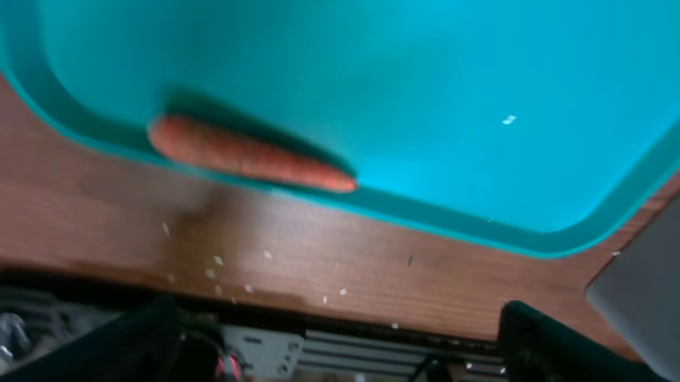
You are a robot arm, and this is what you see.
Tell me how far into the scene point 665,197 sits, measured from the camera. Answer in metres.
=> 0.273m.
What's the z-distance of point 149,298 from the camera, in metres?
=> 0.295m.
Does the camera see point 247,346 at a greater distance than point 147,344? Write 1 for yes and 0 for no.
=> 1
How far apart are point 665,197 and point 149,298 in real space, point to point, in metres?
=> 0.434m.
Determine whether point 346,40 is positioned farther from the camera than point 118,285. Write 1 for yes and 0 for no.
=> 0
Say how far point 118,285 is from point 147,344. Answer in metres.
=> 0.257m.
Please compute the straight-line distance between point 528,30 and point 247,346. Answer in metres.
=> 0.317m.
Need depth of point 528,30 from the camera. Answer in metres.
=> 0.195m.
